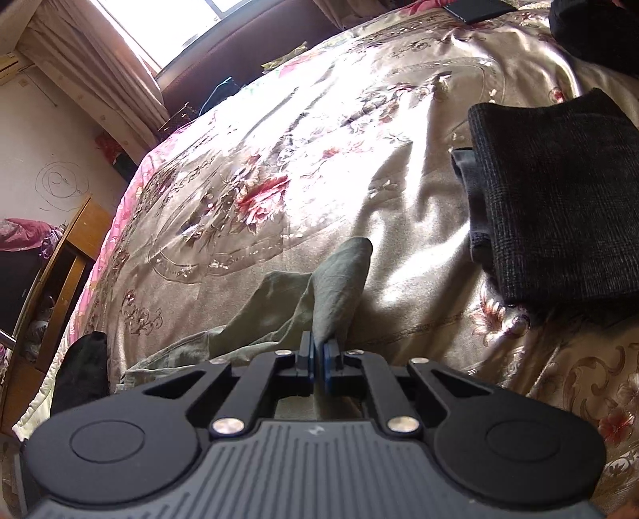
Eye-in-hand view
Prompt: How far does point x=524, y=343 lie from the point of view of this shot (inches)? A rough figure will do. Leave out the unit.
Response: 6

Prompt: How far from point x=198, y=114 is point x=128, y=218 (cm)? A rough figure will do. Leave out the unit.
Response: 123

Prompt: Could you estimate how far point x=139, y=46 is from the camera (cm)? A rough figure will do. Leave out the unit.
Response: 161

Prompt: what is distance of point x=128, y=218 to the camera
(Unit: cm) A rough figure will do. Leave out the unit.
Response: 96

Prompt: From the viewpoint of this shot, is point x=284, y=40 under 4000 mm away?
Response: Yes

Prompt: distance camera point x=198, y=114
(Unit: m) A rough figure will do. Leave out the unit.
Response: 1.78

